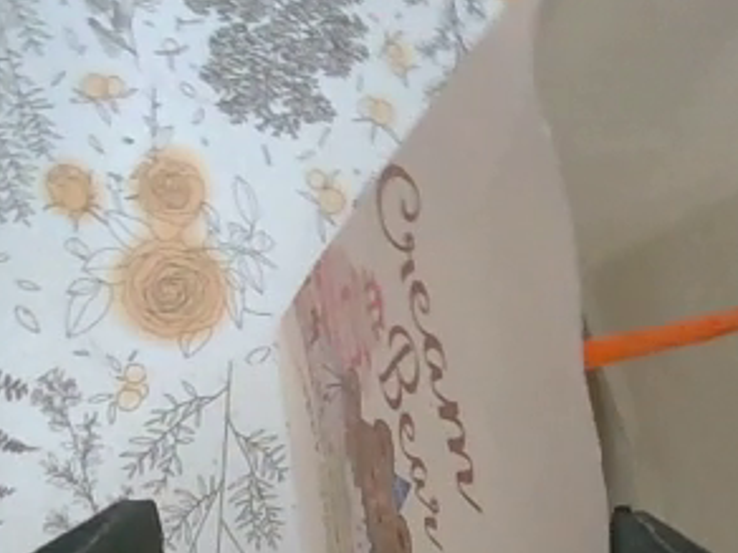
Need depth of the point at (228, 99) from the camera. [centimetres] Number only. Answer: 43.3
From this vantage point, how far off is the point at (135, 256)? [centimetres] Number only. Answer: 40.6
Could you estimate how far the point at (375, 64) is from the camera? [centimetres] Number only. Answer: 45.4
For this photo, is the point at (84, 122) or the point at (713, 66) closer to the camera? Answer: point at (713, 66)
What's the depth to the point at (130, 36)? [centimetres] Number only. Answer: 42.9
